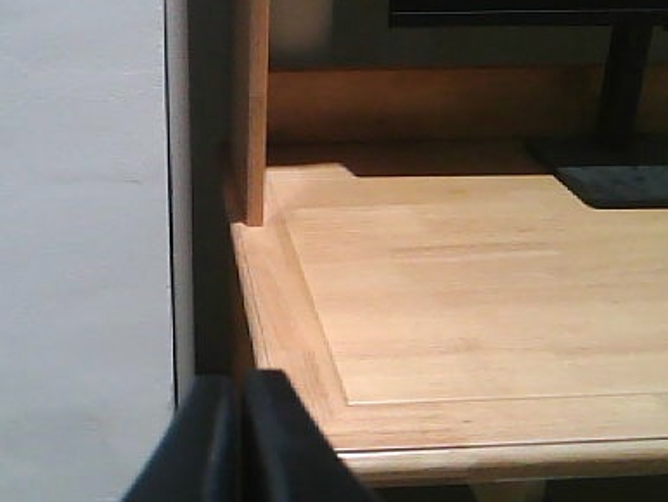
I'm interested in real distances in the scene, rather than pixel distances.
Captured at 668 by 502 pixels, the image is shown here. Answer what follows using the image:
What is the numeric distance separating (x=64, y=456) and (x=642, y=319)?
515 mm

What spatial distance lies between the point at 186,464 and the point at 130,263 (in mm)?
653

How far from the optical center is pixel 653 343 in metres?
0.595

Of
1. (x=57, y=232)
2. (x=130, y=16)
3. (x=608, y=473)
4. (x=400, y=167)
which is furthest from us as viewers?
(x=400, y=167)

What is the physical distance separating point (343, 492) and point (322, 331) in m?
0.494

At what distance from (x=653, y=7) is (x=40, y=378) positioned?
2.067 feet

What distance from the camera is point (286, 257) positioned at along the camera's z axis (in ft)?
2.249

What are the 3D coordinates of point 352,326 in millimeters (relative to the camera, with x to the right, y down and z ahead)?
(12, 51, 590)

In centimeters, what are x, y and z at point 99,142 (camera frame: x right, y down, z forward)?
(-18.8, -8.7, 67.4)

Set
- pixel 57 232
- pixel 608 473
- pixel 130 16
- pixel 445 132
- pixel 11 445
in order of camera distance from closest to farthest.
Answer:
pixel 608 473
pixel 130 16
pixel 57 232
pixel 11 445
pixel 445 132

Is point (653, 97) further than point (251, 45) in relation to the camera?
Yes

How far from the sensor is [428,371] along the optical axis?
54.6 centimetres

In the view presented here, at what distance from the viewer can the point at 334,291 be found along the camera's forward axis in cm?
63.4

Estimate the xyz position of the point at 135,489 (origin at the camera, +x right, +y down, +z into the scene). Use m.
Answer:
(-0.020, 0.024, 0.084)

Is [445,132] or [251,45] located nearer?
[251,45]

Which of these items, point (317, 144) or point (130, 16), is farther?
point (317, 144)

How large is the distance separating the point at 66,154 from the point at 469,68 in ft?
1.490

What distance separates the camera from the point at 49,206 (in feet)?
2.260

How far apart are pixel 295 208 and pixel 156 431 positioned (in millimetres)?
249

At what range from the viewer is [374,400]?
0.515 metres

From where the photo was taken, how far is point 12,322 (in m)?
0.727

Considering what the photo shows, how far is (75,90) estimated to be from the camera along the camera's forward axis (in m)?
0.653

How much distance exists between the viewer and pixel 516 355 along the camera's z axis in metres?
0.570
